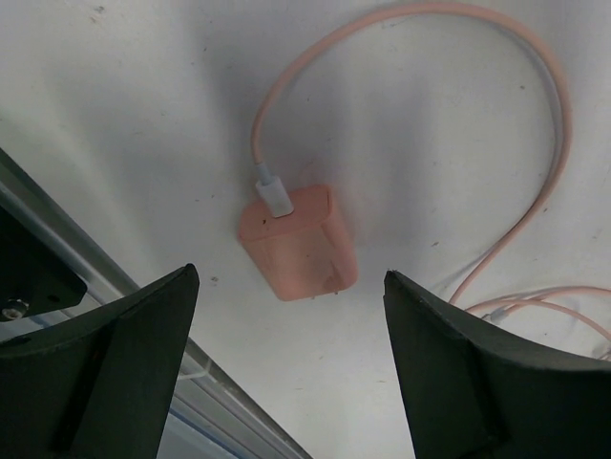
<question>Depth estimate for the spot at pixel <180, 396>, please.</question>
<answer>0.311 metres</answer>
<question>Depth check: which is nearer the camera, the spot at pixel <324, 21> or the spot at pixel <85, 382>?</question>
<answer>The spot at pixel <85, 382></answer>
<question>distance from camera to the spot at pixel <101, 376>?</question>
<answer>0.081 metres</answer>
